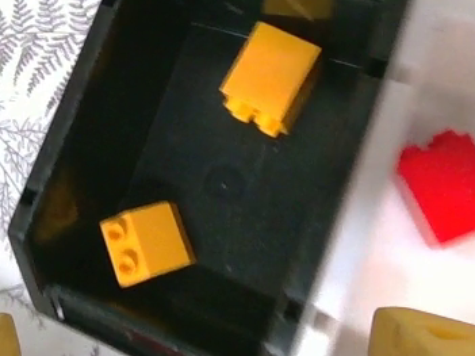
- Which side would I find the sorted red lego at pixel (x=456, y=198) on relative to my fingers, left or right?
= right
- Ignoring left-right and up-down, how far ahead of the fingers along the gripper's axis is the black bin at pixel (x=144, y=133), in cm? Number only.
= 18.7
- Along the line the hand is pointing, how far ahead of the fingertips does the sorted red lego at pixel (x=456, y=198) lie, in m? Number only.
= 0.109
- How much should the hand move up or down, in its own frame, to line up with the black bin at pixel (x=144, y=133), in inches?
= down: 1.9
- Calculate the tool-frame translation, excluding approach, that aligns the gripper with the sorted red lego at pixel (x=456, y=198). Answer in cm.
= right: 10.7, down: 4.1
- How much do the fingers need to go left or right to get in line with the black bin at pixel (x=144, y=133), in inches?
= left: 0.9
